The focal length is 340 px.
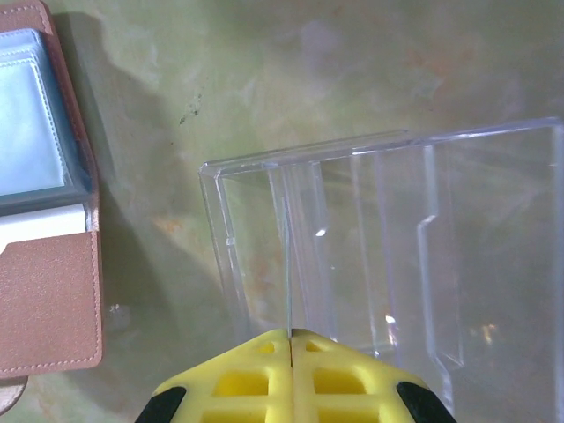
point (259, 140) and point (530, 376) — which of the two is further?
point (530, 376)

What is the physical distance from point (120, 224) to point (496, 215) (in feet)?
0.588

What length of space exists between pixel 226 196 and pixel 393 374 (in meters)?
0.114

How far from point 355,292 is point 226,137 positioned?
9.7 cm

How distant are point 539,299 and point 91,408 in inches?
9.56

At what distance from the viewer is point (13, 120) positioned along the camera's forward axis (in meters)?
0.142

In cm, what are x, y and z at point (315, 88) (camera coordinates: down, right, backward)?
(-5.4, 1.3, -15.1)

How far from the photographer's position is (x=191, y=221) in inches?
6.47

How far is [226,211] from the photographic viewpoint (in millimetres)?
163

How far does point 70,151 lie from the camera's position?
0.482ft

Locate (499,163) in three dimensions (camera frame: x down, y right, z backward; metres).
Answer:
(-0.022, 0.098, -0.155)

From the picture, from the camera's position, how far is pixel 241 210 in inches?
6.39

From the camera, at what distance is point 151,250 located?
0.168 metres

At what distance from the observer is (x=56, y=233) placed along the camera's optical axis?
0.154 meters

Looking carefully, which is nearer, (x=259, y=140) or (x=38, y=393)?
(x=259, y=140)

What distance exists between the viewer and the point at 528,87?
0.486 ft
